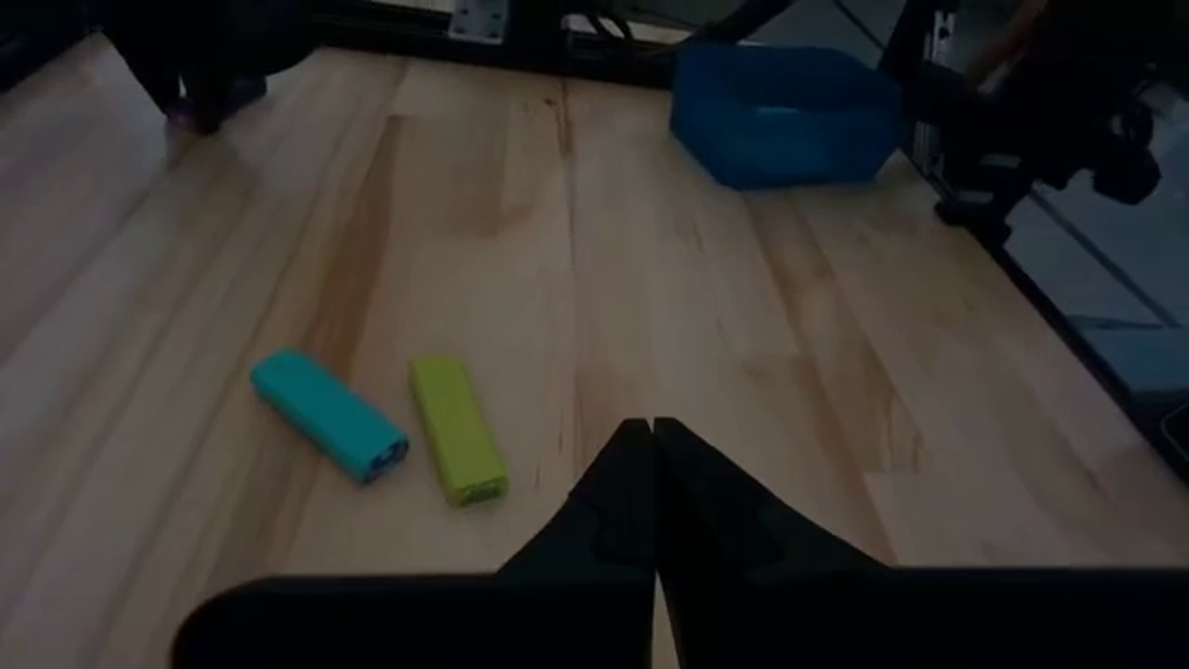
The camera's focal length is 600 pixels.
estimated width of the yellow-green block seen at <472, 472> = 2.4 cm
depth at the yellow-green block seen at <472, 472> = 25.1 cm
